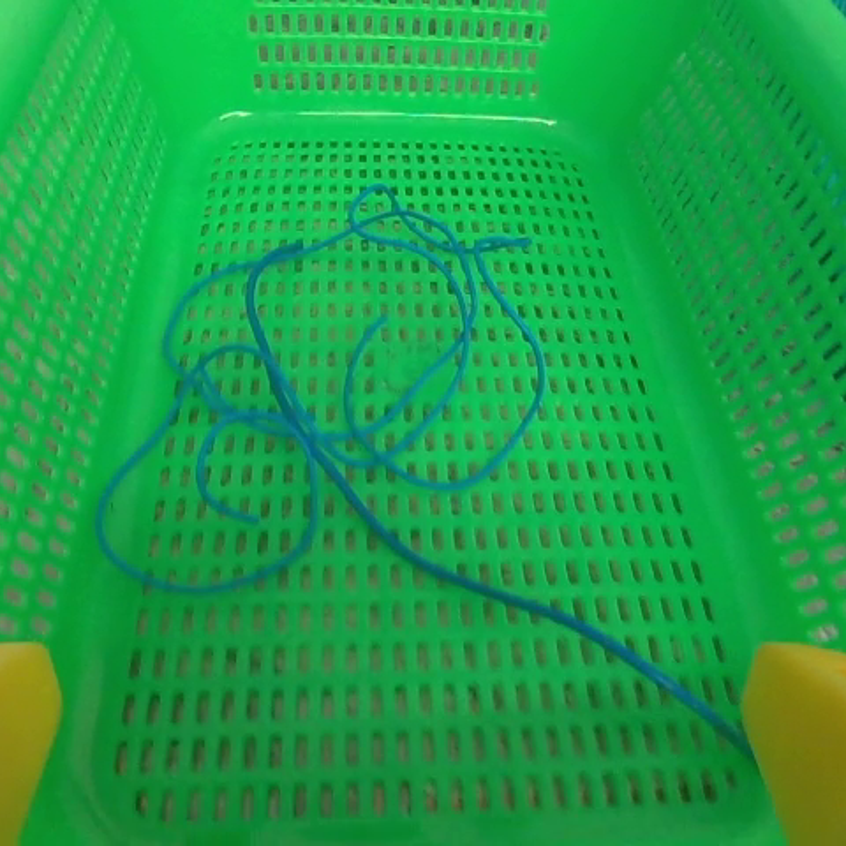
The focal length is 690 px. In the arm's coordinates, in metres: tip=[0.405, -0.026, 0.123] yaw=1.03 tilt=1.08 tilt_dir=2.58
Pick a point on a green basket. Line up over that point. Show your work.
Green basket: at (719, 175)
Spot straight below the gripper: (383, 797)
Offset right in the image ≈ 0.116 m
Offset up in the image ≈ 0.191 m
Image right, in the arm's axes = (cos(yaw), sin(yaw)) = (cos(1.03), sin(1.03)) = (0.515, 0.857)
Image up, in the arm's axes = (-sin(yaw), cos(yaw)) = (-0.857, 0.515)
Move = offset right × image right + offset up × image up = 0.116 × (0.515, 0.857) + 0.191 × (-0.857, 0.515) = (-0.104, 0.198) m
Target = tip + move = (0.405, -0.026) + (-0.104, 0.198) = (0.301, 0.172) m
Length of the move = √((-0.104)² + 0.198²) = 0.224 m
Lined up before moving (within 0.02 m)? 0.224 ≥ 0.02, so no
